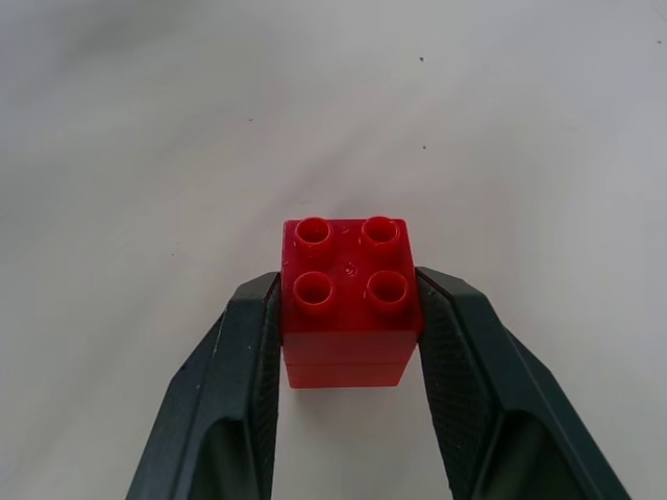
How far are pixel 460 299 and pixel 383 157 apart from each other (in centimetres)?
11.5

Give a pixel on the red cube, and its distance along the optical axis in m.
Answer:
(346,298), 0.087 m

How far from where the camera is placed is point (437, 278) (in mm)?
85

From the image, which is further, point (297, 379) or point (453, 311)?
point (297, 379)

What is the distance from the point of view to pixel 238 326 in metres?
0.070

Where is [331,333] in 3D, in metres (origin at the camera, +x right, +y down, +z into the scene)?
(0.001, 0.018, 0.084)

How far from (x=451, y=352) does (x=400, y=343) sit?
20 millimetres

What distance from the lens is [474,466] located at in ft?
0.208

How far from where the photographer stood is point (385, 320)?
0.085m

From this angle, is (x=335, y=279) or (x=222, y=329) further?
(x=335, y=279)

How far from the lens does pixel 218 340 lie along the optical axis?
0.068 meters

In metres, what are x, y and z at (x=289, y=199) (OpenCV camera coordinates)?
(-0.015, -0.018, 0.164)

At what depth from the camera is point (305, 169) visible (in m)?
0.173

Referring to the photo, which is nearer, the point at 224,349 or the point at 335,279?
the point at 224,349

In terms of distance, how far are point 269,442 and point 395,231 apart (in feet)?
0.165

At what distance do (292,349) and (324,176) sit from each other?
0.096 metres

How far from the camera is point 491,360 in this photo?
6.2cm

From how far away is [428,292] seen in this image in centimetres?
8.3
